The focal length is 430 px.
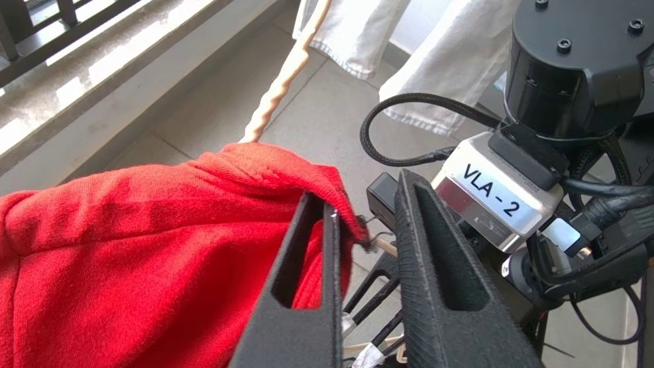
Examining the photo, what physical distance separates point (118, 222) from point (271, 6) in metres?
1.404

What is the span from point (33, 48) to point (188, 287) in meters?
0.830

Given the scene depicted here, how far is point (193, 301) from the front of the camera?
0.144 meters

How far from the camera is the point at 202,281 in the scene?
0.469 feet

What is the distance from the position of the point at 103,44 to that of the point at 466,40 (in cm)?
71.2

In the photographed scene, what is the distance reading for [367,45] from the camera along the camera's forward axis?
0.781 metres

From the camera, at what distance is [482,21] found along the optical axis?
615mm

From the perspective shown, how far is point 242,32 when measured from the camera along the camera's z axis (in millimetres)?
1316

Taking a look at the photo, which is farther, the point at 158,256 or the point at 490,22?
the point at 490,22

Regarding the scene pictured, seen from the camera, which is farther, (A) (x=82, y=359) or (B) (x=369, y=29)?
(B) (x=369, y=29)

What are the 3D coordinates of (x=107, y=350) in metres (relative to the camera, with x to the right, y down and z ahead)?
(-0.072, 0.054, 0.138)

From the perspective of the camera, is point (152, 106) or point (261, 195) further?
point (152, 106)

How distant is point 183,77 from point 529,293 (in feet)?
3.225

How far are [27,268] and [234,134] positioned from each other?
1100 mm

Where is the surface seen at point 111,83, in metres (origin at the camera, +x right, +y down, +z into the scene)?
(-0.432, -0.200, 0.866)

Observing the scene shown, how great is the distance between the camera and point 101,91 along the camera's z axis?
849 millimetres

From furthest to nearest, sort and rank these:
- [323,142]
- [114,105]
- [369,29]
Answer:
[323,142] → [114,105] → [369,29]

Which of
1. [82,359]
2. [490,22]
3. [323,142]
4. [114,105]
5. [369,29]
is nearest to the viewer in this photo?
[82,359]

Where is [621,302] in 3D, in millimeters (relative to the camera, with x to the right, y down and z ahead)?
(925, 371, 1320)

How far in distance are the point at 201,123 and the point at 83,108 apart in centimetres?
38.2

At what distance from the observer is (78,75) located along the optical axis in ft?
2.729

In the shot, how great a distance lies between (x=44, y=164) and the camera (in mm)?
832

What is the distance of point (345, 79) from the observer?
143.6 cm
